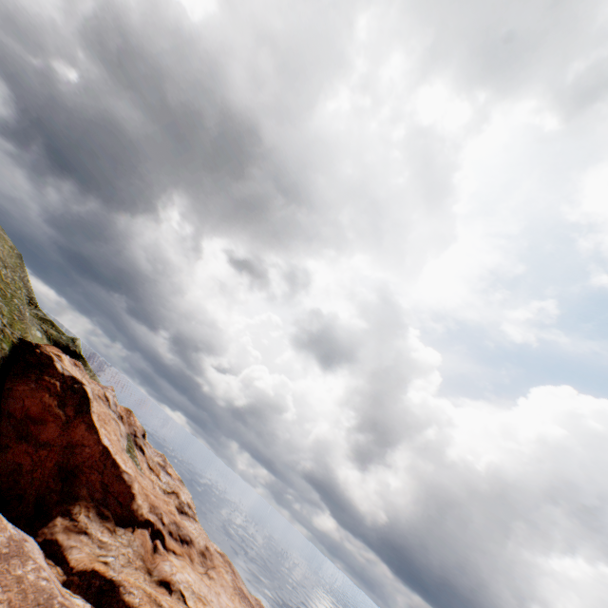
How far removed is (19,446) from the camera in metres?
29.9

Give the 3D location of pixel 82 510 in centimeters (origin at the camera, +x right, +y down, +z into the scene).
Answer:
(-2166, 2018, 2969)

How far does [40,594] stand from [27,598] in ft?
2.38

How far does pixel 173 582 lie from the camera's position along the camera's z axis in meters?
31.9

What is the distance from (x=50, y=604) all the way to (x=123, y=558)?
15461 mm

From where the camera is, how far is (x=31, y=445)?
30.2 m

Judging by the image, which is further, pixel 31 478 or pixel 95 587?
pixel 31 478

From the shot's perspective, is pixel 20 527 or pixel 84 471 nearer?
pixel 20 527

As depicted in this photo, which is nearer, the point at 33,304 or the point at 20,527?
the point at 20,527

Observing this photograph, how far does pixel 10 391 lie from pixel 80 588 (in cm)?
2012

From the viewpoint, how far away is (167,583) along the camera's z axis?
3145cm

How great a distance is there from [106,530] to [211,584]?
15780 mm

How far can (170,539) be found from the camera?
36469 millimetres

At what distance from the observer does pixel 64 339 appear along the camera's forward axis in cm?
5441

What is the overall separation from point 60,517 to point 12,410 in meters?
11.9

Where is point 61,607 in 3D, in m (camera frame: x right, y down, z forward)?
(-13.69, 17.11, 17.14)

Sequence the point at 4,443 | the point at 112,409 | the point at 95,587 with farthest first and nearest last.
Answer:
the point at 112,409, the point at 4,443, the point at 95,587

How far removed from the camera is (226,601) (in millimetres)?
36406

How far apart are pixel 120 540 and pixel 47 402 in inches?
642

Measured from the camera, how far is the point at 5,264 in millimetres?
58781

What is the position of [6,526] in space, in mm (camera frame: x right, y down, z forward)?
(-18721, 14004, 19109)

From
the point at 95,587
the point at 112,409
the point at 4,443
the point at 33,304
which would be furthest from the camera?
the point at 33,304

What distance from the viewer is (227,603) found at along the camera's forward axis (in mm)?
36188
